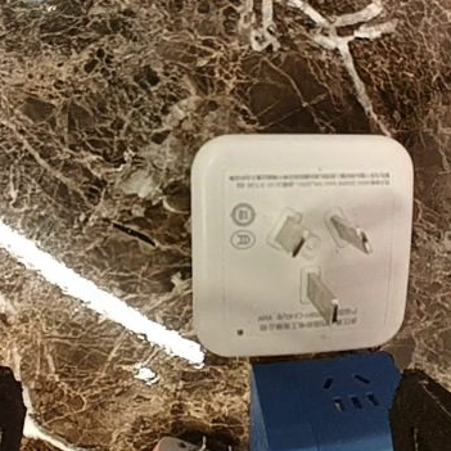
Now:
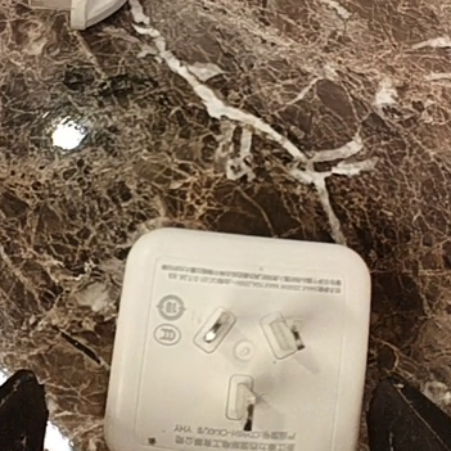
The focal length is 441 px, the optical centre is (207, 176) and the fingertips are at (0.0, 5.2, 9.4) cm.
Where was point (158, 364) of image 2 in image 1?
[238, 266]
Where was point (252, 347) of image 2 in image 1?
[317, 240]
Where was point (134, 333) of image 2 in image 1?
[212, 241]
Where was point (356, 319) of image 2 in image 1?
[403, 205]
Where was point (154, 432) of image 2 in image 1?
[241, 324]
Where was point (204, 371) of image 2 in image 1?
[278, 266]
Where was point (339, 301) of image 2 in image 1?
[389, 191]
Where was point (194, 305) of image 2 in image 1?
[264, 209]
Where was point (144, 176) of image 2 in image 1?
[169, 57]
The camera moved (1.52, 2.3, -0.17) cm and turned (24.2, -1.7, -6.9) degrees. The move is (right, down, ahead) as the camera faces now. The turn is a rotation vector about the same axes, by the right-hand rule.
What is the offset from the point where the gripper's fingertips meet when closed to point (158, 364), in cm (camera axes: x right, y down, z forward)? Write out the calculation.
In image 1: (238, 266)
Lens distortion: too large to triangulate
Depth ≈ 8.7 cm
Right of the camera ≈ -1.0 cm
Down from the camera ≈ 3.9 cm
From the fingertips = (right, down, depth) − fingertips = (-1.0, 3.9, 8.7) − (0.0, 5.2, 9.4) = (-1.0, -1.3, -0.7) cm
Between the fingers? maybe
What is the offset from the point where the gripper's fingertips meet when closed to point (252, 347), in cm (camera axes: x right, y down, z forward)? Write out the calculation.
In image 1: (317, 240)
Lens distortion: large, but it has little effect on this depth
With the camera's turn undone = (317, 240) rotated by (-24.2, 1.7, 6.9) degrees = (330, 475)
Disparity in y = 475 − 347 = 128 px
Pixels from centre = 475 − 176 = 299 px
Depth = (focal length × move down − pixels from centre × move ahead) ÷ disparity = (441 × 2.3 − 299 × (-0.17)) ÷ 128 = (1014.3 − (-50.83)) ÷ 128 = 1065.13 ÷ 128 = 8.3 cm
Right of the camera ≈ 0.9 cm
Down from the camera ≈ 3.4 cm
From the fingertips = (right, down, depth) − fingertips = (0.9, 3.4, 8.3) − (0.0, 5.2, 9.4) = (0.9, -1.8, -1.1) cm
Between the fingers? no
